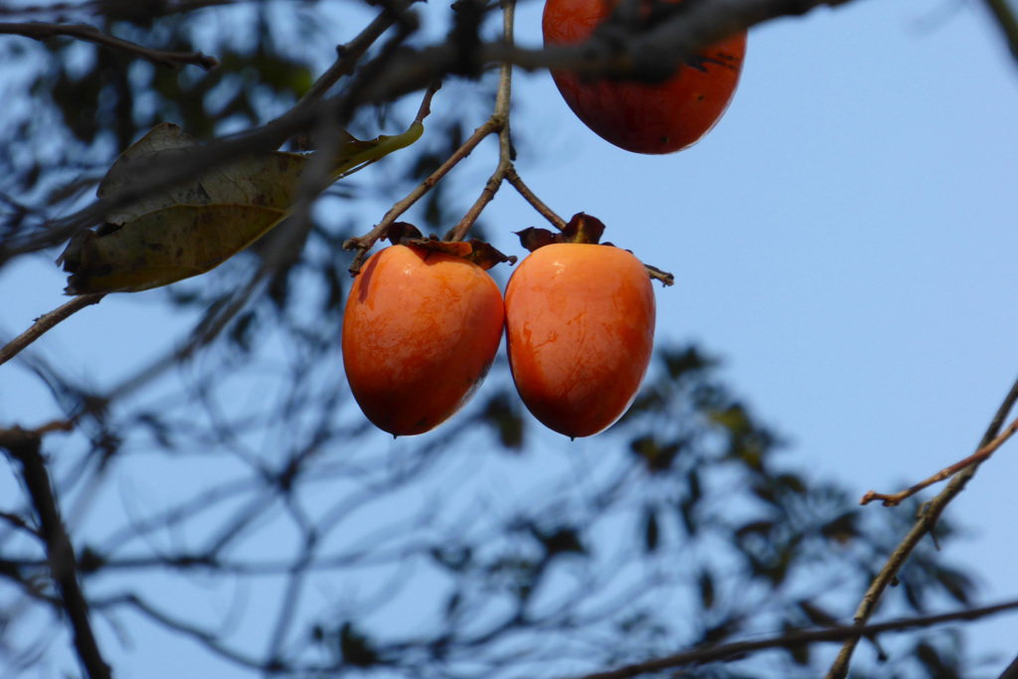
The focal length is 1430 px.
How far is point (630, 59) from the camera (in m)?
0.294
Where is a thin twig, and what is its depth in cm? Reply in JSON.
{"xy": [417, 195], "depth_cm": 50.3}
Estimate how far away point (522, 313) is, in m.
0.522
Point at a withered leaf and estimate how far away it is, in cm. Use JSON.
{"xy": [198, 210], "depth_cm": 51.2}
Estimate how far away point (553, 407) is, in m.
0.517
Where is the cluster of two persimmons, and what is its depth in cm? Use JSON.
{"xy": [465, 322], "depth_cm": 50.7}
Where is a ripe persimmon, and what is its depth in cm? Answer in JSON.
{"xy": [579, 335], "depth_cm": 51.0}
